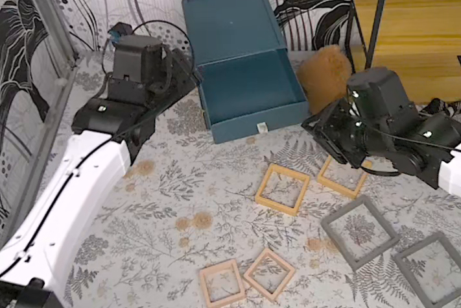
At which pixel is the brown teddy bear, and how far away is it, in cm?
(330, 62), 103.7 cm
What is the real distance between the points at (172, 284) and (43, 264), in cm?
47.7
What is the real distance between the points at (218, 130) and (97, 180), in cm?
36.3
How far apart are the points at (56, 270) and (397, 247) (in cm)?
64.9
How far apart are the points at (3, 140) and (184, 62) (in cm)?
51.4
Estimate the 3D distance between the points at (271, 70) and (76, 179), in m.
0.55
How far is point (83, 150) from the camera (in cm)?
52.5
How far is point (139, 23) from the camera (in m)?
1.20
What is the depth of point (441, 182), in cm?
56.4
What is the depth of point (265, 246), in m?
0.91
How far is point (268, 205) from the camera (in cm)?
96.4
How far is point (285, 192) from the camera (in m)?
0.98
